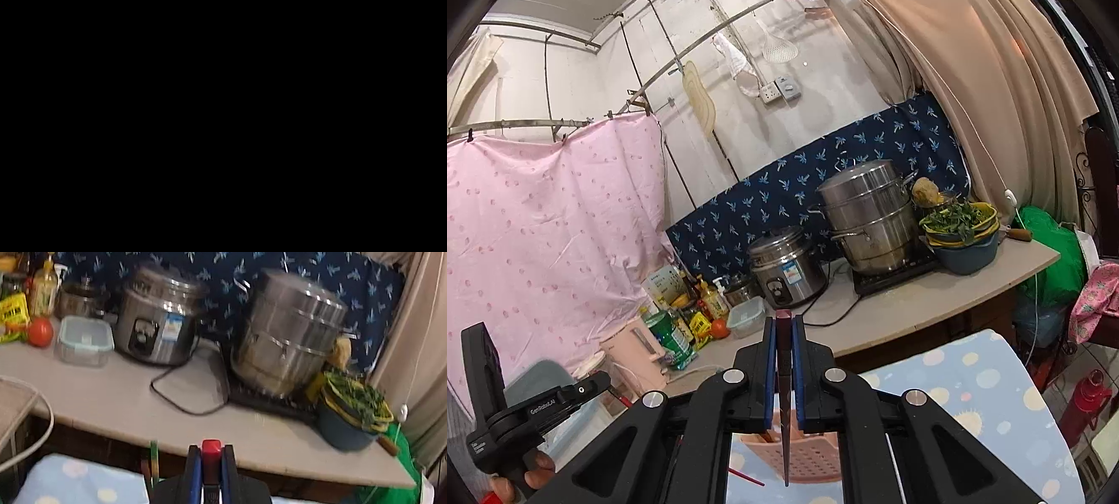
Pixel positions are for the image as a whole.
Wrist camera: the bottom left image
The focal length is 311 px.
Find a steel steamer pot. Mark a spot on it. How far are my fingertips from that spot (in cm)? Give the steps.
Where the fingertips would meet: pixel (210, 453), depth ≈ 13.1 cm
Steel steamer pot: pixel (287, 338), depth ≈ 76.8 cm
Ahead = object depth − fingertip depth = 76.8 − 13.1 = 63.7 cm
Right of the fingertips ≈ 19.3 cm
Down from the fingertips ≈ -12.2 cm
Total distance = √(ahead² + right² + down²) = √(63.7² + 19.3² + (-12.2)²) = 67.7 cm
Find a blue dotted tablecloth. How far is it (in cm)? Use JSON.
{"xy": [89, 495], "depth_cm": 47.6}
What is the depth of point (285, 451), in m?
0.725
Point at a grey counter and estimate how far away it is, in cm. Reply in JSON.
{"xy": [130, 388], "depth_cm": 74.3}
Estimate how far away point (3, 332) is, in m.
0.706
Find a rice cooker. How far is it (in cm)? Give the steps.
Location: (155, 320)
Edge pixels: (148, 364), (170, 270)
Size in pixels = √((170 − 148)² + (364 − 270)²) = 97 px
True size ≈ 26.3 cm
Depth = focal length × true size ÷ size in pixels = 311 × 26.3 ÷ 97 = 84.3 cm
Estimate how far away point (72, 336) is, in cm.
73.5
